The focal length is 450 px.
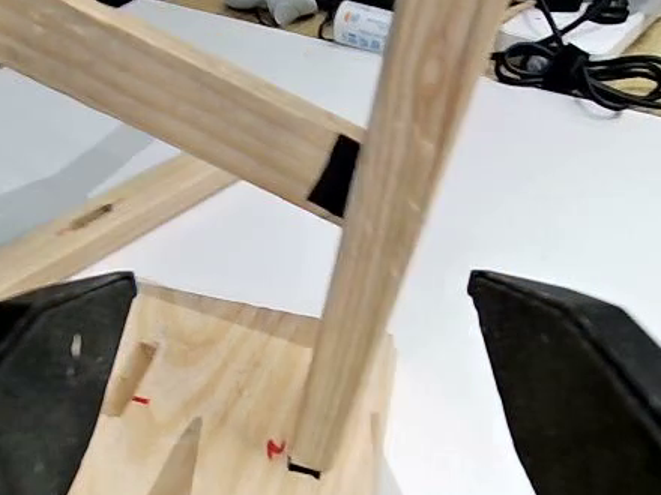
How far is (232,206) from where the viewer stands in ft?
1.029

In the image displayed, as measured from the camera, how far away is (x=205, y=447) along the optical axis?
7.28 inches

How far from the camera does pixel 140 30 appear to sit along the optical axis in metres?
0.131

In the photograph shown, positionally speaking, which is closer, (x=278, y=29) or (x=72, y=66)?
(x=72, y=66)

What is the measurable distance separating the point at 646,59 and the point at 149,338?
16.08 inches

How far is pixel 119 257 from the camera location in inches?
11.34

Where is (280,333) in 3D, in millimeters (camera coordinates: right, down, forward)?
(-25, 42, 220)

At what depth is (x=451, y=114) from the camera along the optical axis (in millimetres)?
100

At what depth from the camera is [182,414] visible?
19.4 cm

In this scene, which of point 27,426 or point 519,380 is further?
point 519,380

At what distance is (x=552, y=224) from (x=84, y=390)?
278 mm

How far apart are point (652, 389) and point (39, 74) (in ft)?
0.555

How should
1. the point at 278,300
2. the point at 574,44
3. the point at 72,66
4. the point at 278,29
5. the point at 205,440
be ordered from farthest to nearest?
the point at 278,29, the point at 574,44, the point at 278,300, the point at 205,440, the point at 72,66

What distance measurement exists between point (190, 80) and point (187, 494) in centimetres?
15.2

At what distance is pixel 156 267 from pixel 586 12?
39.4cm

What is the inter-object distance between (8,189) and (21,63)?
24.9 cm

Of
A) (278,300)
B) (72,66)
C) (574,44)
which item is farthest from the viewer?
(574,44)

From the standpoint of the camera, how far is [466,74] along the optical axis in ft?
0.315

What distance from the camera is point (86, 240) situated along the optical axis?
26.9 centimetres

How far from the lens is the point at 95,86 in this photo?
0.449 feet

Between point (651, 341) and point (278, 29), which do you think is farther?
point (278, 29)

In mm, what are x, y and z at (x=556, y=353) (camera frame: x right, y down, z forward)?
(34, 16, 72)

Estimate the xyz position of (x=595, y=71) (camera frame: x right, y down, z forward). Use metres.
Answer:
(0.209, -0.140, 0.379)
